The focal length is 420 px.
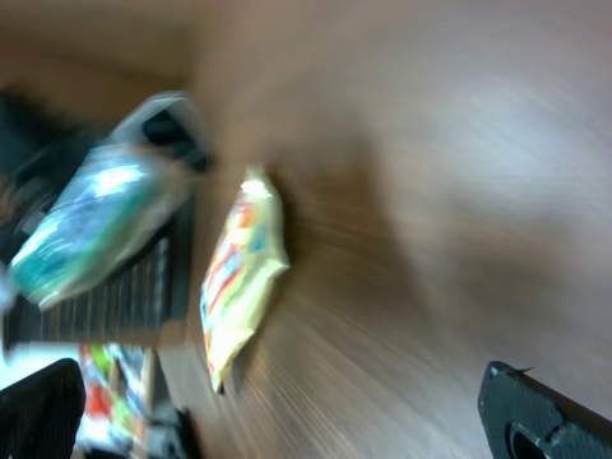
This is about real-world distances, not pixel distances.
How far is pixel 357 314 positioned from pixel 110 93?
898 millimetres

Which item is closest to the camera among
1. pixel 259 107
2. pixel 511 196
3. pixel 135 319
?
pixel 511 196

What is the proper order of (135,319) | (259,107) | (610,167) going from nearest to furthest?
(610,167) → (259,107) → (135,319)

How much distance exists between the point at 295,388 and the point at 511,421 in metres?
0.251

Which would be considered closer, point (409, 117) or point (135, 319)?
point (409, 117)

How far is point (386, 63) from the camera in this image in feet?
0.779

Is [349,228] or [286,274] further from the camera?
[286,274]

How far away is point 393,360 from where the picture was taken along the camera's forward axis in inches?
8.53

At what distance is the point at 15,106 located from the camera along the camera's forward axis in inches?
11.77

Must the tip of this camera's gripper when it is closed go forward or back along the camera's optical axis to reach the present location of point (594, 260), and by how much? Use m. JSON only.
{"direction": "forward", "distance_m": 0.039}

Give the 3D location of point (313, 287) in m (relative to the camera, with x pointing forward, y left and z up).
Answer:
(0.300, -0.005, -0.042)

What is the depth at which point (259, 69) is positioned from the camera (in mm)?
442

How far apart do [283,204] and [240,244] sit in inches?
2.10

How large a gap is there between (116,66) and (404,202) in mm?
927

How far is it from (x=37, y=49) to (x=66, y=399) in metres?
1.013

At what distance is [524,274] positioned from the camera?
0.154 m

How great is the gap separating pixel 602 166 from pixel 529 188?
0.024 m

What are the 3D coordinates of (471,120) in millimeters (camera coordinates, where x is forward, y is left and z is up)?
(181, -70, 47)

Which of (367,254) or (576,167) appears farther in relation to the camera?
(367,254)

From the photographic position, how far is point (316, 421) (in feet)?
0.935

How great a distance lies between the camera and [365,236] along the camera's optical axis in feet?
0.807

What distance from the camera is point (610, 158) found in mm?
131

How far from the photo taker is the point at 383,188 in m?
0.234

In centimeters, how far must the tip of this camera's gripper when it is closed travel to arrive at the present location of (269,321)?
28.3

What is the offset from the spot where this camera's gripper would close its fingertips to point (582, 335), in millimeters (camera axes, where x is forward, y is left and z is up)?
(41, -93, 1)

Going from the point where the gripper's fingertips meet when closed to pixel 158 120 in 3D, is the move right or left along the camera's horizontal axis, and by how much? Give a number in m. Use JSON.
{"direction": "left", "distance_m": 0.095}

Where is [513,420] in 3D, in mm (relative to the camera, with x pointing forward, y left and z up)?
(84, -41, -38)
